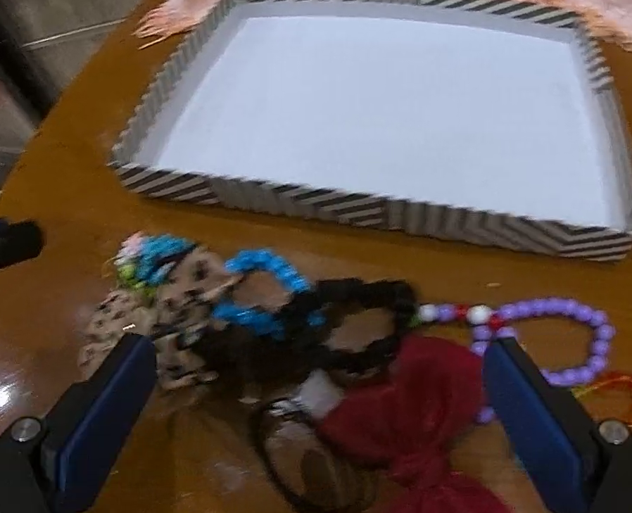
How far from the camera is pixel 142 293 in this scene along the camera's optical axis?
0.24 metres

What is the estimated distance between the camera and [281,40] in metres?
0.35

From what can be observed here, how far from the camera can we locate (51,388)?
233 millimetres

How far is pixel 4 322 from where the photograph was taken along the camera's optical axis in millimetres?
262

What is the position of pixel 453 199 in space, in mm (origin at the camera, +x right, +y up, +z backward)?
(83, 33, -249)

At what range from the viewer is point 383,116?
288 millimetres

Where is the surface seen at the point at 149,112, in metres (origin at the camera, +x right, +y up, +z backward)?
(-0.124, 0.105, -0.290)

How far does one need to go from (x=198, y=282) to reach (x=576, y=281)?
200 mm

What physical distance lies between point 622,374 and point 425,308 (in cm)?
11.9

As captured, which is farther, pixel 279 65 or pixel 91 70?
pixel 91 70

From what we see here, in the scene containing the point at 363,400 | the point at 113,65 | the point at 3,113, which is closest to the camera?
the point at 363,400

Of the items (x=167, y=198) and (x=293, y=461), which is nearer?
(x=293, y=461)

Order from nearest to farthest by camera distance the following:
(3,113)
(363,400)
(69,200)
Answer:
(363,400) → (69,200) → (3,113)

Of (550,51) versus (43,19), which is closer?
(550,51)

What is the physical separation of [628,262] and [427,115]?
0.17 m

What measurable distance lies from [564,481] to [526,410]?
0.071 feet

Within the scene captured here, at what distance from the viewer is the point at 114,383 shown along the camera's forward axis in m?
0.09

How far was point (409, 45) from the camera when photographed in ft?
1.06

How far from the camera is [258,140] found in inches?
11.60

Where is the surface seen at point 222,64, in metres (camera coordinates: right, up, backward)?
(-0.083, 0.167, -0.345)

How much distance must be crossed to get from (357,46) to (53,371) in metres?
0.34

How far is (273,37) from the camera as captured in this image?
354mm
